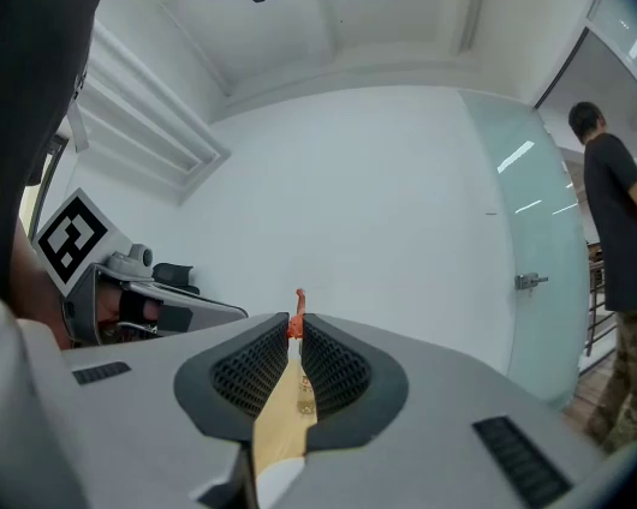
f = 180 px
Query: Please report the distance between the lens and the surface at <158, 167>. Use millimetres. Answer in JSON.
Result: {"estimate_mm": 1086}
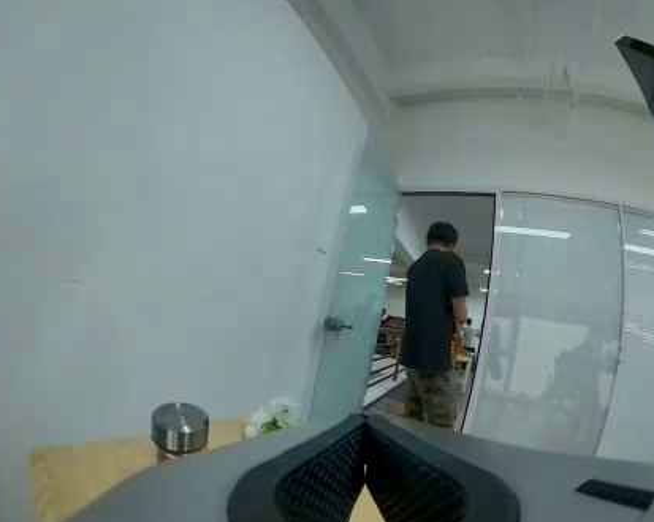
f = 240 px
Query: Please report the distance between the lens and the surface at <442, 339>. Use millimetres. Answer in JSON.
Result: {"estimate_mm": 1076}
